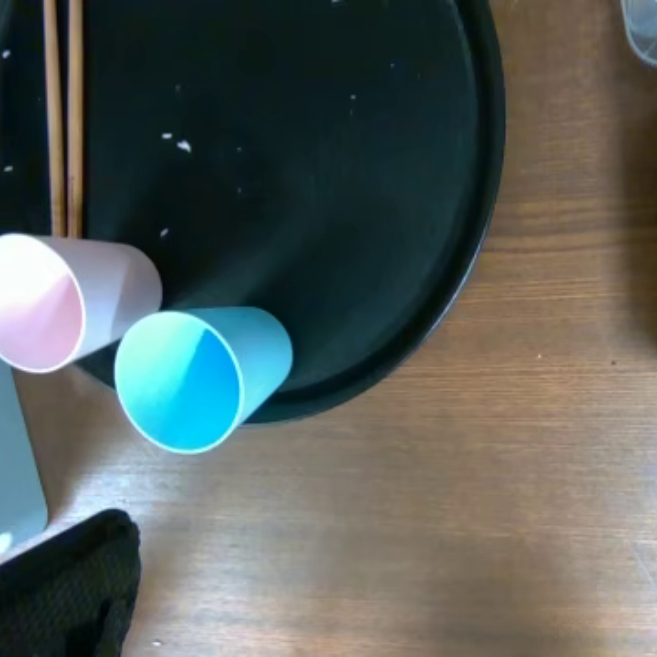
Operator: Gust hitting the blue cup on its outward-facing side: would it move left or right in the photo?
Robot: Right
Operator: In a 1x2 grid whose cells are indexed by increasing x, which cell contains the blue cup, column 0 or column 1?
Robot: Column 0
